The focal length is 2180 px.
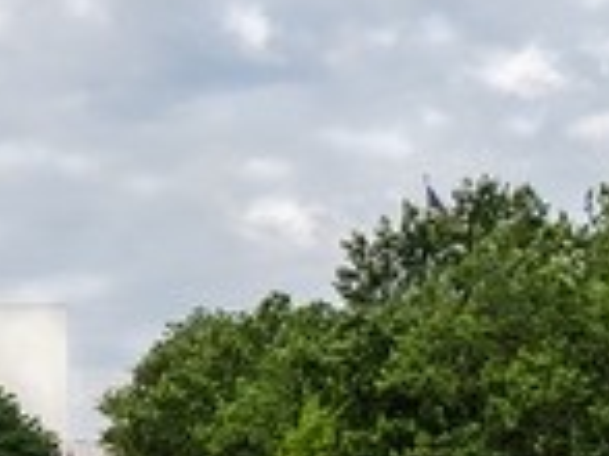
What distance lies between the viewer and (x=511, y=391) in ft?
126

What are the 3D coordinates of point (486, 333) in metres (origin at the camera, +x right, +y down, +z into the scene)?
(3.14, 1.90, 41.23)

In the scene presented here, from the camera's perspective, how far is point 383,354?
46537mm

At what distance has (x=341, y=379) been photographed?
154 feet

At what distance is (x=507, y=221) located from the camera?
194ft

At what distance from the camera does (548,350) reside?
38.3 metres

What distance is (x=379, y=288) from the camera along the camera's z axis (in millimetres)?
70873

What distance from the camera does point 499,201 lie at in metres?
67.7

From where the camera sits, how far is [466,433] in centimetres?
4047

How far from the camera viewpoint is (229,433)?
2111 inches
